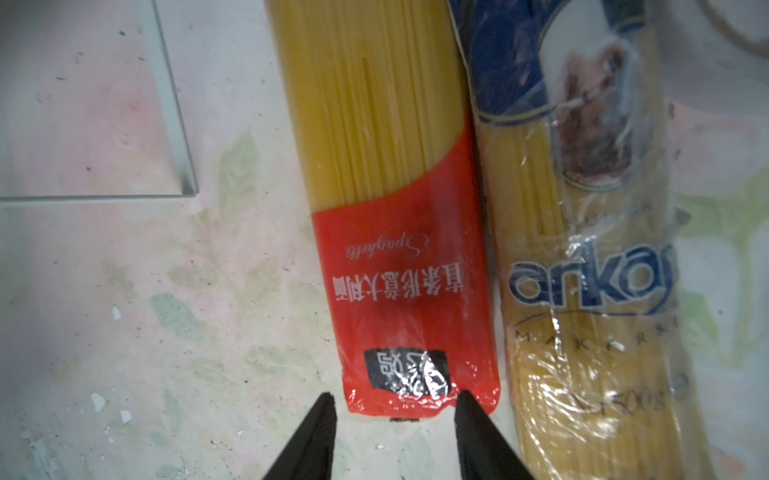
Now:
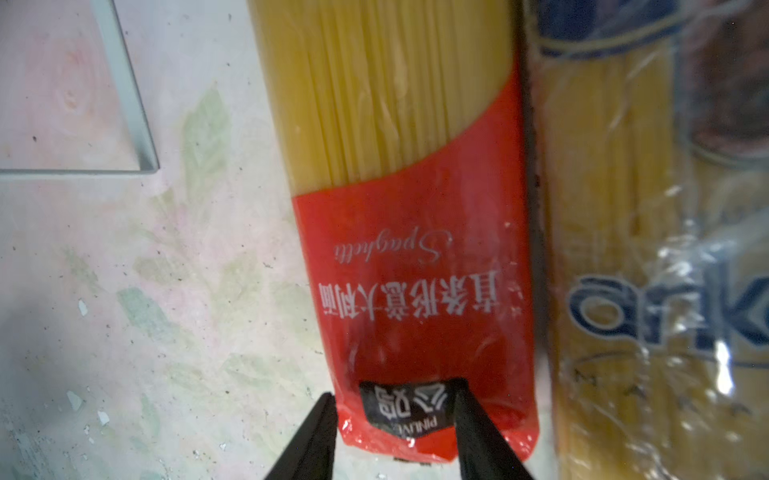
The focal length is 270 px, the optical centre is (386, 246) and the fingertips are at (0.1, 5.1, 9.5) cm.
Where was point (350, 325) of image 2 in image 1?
[358, 306]
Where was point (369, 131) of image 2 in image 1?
[373, 166]
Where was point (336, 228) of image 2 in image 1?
[348, 234]
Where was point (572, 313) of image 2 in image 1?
[511, 290]
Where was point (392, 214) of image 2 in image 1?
[388, 223]
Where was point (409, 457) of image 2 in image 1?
[403, 414]
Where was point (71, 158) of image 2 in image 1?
[120, 185]
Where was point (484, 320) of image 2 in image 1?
[453, 298]
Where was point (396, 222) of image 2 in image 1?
[390, 229]
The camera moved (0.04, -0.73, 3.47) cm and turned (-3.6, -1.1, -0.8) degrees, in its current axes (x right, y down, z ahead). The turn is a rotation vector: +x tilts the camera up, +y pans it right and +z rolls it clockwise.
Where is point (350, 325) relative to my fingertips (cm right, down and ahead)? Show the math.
In image 1: (358, 306)
Lens distortion: small
Corrected for the turn = (358, 306) rotated by (3.6, 1.1, 0.8) degrees = (363, 288)
Disparity in y = 288 - 325 = -37 px
Pixels from centre = 288 - 246 = 42 px
Depth = (focal length * move down - pixels from centre * move ahead) / disparity = (270 * (-0.73) - 42 * 3.47) / (-37) = (-197.1 - 145.74) / (-37) = -342.84 / (-37) = 9.3 cm
Right of the camera: about -1.2 cm
Down from the camera: about 2.5 cm
From the fingertips = (right, down, depth) - fingertips = (-1.2, 2.5, 9.3) - (0.1, 5.1, 9.5) = (-1.3, -2.6, -0.2) cm
Is that point where the fingertips would close? no
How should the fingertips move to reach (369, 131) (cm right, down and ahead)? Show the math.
In image 1: (373, 166)
Lens distortion: small, but non-square pixels can throw off triangulation
Depth: about 7.6 cm
Right of the camera: about -0.5 cm
Down from the camera: about -3.0 cm
From the fingertips = (right, down, depth) - fingertips = (-0.5, -3.0, 7.6) - (0.1, 5.1, 9.5) = (-0.6, -8.1, -1.9) cm
Is that point where the fingertips would close? no
